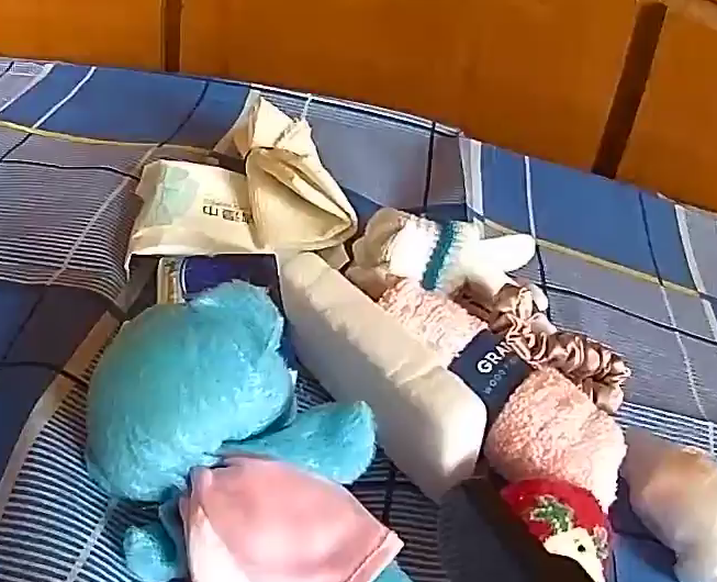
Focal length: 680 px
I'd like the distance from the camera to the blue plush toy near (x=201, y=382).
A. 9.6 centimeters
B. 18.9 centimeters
B

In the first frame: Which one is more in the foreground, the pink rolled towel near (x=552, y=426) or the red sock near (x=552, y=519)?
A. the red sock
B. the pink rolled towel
A

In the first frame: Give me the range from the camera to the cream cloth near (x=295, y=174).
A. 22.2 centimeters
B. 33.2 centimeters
B

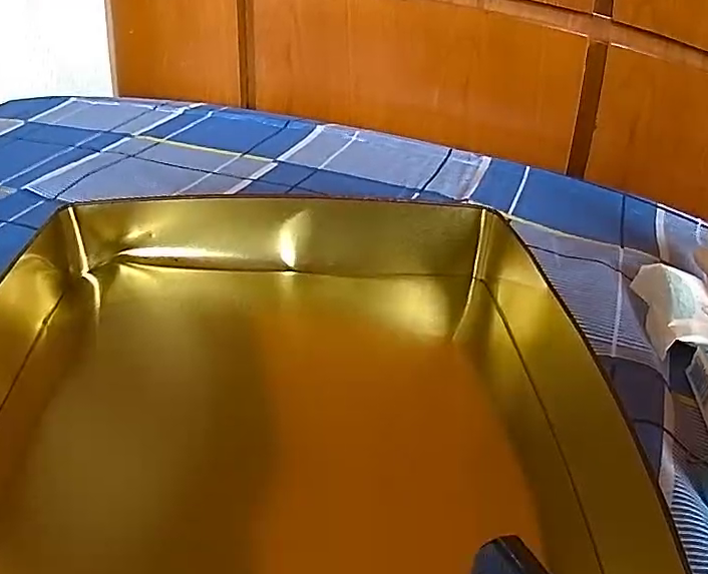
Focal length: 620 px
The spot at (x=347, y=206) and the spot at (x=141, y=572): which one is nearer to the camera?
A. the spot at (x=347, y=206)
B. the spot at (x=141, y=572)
B

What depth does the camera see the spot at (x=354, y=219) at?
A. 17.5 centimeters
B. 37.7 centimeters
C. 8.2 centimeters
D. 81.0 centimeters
B

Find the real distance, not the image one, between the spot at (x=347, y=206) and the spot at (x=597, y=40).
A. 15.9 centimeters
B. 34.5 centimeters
B

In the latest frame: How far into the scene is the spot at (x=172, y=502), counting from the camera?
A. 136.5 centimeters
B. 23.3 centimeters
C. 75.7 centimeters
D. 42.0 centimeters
B

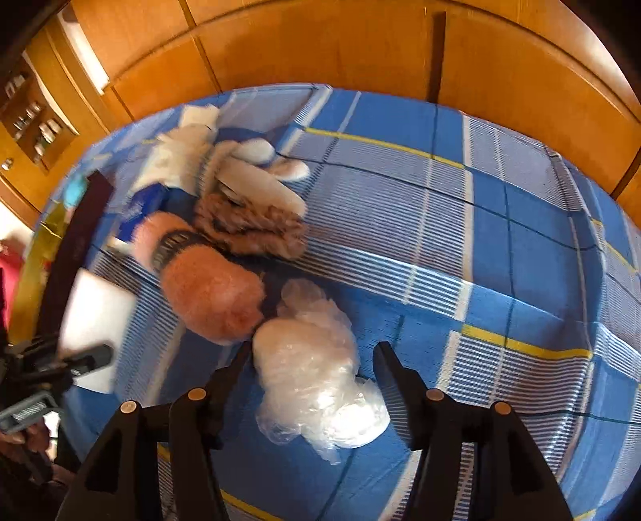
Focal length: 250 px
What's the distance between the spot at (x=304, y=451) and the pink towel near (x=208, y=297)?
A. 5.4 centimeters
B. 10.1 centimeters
B

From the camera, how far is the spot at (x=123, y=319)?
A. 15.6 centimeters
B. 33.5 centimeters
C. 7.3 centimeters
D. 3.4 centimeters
A

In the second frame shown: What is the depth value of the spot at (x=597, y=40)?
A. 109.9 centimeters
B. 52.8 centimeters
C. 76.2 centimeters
B

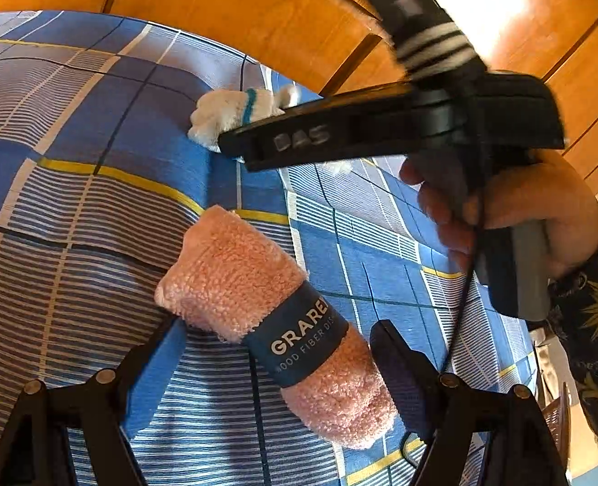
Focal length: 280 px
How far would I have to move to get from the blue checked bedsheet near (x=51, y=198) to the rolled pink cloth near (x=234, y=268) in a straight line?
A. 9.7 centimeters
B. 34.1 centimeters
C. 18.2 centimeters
A

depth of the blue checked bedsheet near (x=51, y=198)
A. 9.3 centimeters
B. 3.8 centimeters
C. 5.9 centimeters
A

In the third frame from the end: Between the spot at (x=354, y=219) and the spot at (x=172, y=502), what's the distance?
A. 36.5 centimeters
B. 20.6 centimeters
B

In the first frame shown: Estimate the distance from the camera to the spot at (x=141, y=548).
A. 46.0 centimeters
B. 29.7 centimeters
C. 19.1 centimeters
C

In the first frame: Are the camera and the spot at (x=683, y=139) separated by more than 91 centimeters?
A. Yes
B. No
B

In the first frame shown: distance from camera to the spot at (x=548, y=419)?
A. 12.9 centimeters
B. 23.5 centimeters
B

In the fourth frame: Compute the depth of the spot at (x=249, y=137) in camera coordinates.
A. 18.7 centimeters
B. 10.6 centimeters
B

